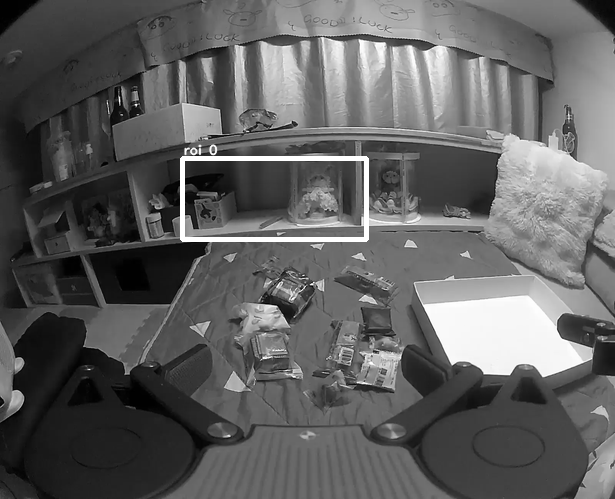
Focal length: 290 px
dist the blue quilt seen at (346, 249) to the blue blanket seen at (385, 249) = 102 mm.
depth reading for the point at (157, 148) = 686 mm.
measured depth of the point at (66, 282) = 981 mm.
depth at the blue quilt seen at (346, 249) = 719 mm.
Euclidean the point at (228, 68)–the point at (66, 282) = 1164 mm.
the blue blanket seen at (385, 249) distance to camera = 723 mm.
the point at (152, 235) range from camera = 881 mm.
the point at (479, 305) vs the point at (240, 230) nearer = The point at (479, 305).
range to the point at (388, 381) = 376 mm.
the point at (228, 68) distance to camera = 852 mm.
